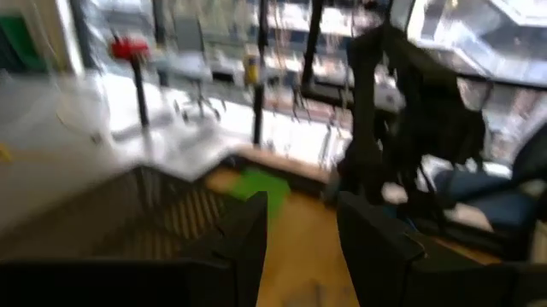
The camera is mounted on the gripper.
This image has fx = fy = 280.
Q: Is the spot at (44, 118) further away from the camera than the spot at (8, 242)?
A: yes
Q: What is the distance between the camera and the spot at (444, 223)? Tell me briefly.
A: The spot at (444, 223) is at a depth of 0.66 m.
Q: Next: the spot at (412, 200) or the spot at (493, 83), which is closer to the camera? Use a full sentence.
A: Weighing the spot at (412, 200) against the spot at (493, 83) for camera distance, the nearer is the spot at (412, 200).
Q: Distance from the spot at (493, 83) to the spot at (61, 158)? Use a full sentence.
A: In the real scene, the spot at (61, 158) and the spot at (493, 83) are separated by 4.01 m, point to point.
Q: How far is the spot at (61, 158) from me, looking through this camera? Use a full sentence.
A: Measured from the camera, the spot at (61, 158) is 2.29 m away.
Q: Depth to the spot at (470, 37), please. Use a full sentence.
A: The spot at (470, 37) lies at roughly 2.60 m from the camera.
